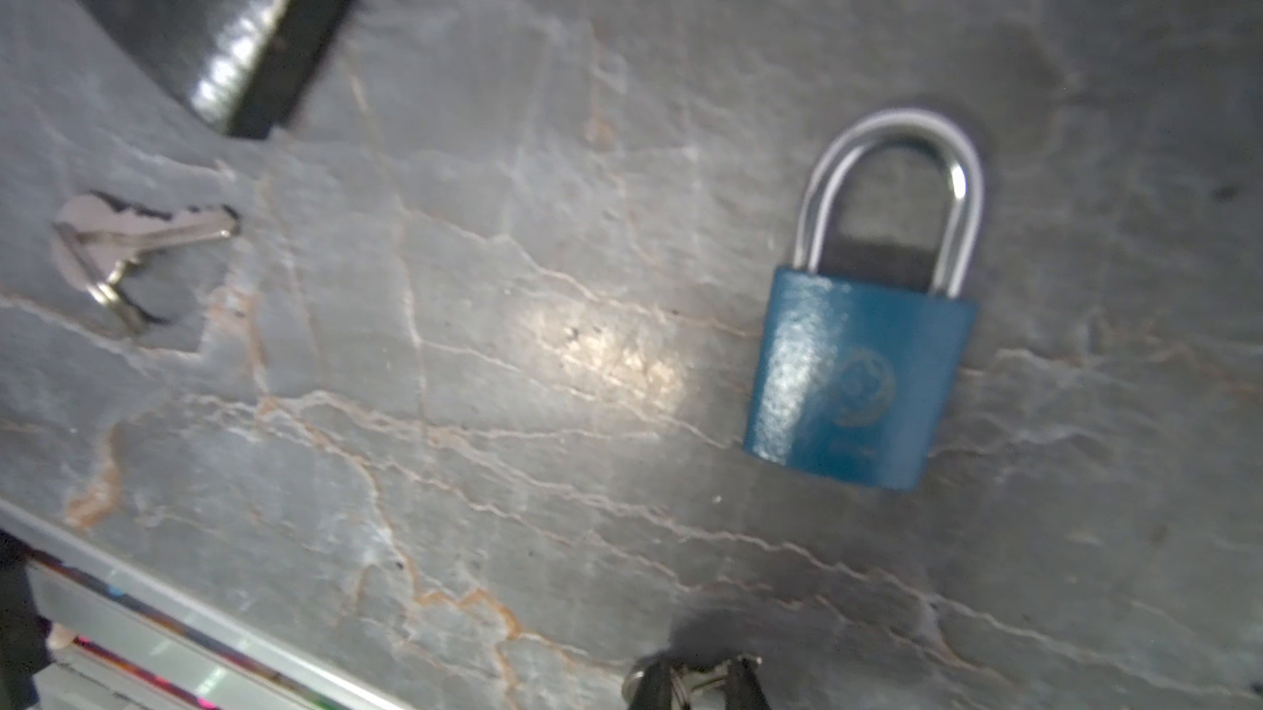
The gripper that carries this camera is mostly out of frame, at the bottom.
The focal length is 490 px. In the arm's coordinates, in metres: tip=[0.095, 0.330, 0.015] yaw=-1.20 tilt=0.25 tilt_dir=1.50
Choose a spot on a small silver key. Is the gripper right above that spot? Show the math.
Small silver key: at (709, 678)
Where the gripper would land: (691, 690)
Gap right in the image ≈ 0.002 m
Gap up in the image ≈ -0.002 m
Image right, in the arm's axes = (cos(yaw), sin(yaw)) = (cos(-1.20), sin(-1.20)) = (0.362, -0.932)
Image up, in the arm's axes = (-sin(yaw), cos(yaw)) = (0.932, 0.362)
Move = gap right * image right + gap up * image up = 0.002 * (0.362, -0.932) + (-0.002) * (0.932, 0.362) = (-0.001, -0.003) m
New position = tip + move = (0.095, 0.330) + (-0.001, -0.003) = (0.094, 0.327) m
Length of the move = sqrt((-0.001)^2 + (-0.003)^2) = 0.003 m
Lined up (within 0.02 m)? 0.003 < 0.02, so yes
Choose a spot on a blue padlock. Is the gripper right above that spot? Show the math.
Blue padlock: at (861, 368)
Where the gripper would land: (691, 690)
Gap right in the image ≈ 0.023 m
Gap up in the image ≈ 0.064 m
Image right, in the arm's axes = (cos(yaw), sin(yaw)) = (cos(-1.20), sin(-1.20)) = (0.362, -0.932)
Image up, in the arm's axes = (-sin(yaw), cos(yaw)) = (0.932, 0.362)
Move = gap right * image right + gap up * image up = 0.023 * (0.362, -0.932) + 0.064 * (0.932, 0.362) = (0.068, 0.002) m
New position = tip + move = (0.095, 0.330) + (0.068, 0.002) = (0.163, 0.332) m
Length of the move = sqrt(0.068^2 + 0.002^2) = 0.068 m
Lined up (within 0.02 m)? 0.068 >= 0.02, so no
